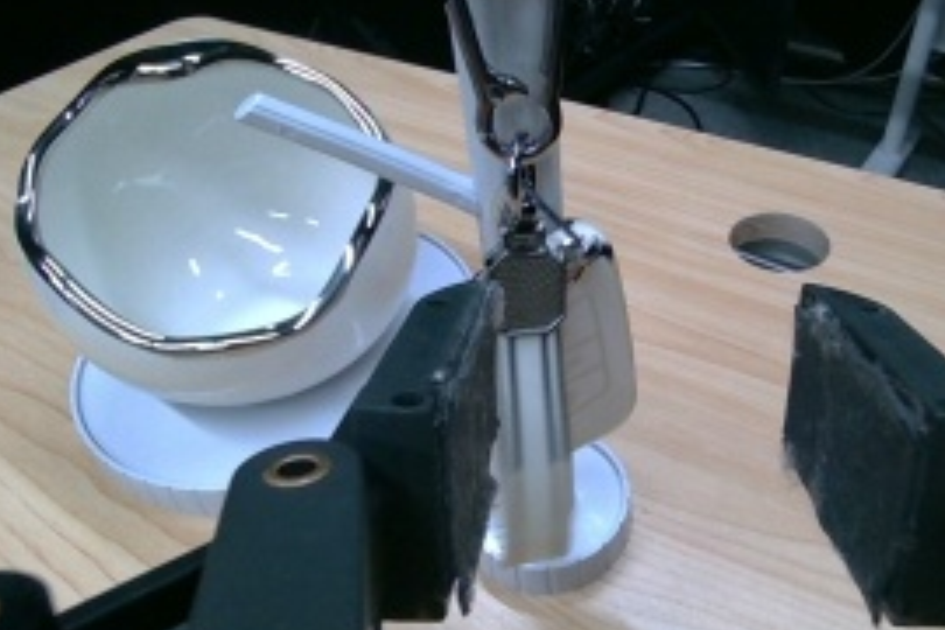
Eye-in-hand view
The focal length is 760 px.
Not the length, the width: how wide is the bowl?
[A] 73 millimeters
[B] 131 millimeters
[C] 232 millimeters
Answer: B
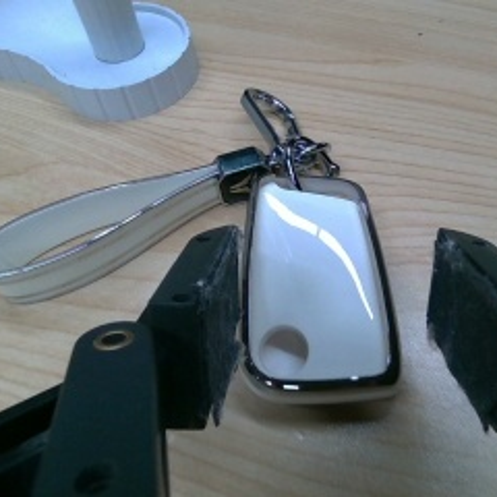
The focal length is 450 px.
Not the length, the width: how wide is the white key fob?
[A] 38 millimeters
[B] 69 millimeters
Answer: A
